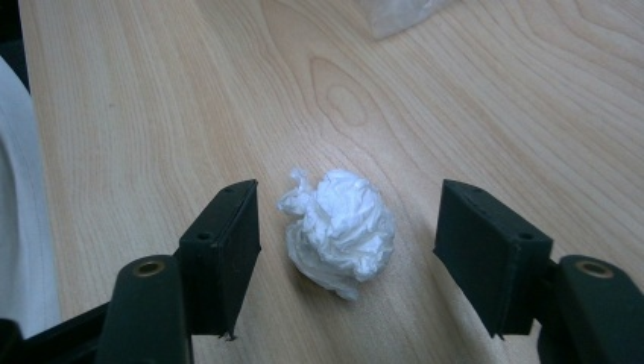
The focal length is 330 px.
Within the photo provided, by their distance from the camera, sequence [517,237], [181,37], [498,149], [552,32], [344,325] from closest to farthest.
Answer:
[517,237] → [344,325] → [498,149] → [552,32] → [181,37]

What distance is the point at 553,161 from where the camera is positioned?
124 millimetres

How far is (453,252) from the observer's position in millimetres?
86

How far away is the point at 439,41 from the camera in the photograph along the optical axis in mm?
155

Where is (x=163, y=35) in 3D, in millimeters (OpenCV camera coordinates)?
(-84, -77, 174)

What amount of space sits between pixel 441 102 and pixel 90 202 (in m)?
0.151

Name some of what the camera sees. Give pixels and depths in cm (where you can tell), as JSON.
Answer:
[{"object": "clear plastic liner", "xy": [395, 17]}, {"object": "crumpled white paper ball", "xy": [342, 231], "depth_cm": 9.1}]

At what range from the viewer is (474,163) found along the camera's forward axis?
127 mm

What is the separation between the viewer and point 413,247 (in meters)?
0.115

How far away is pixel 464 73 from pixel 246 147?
101mm

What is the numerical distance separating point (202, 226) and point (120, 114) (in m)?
0.114

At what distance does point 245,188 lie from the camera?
8.9cm

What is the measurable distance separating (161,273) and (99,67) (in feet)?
0.508

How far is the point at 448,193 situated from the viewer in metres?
0.088

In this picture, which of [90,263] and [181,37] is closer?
[90,263]

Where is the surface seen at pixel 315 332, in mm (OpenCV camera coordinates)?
(-2, 49, 107)

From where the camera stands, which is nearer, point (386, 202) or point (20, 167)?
point (386, 202)

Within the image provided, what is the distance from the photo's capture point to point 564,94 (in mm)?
136
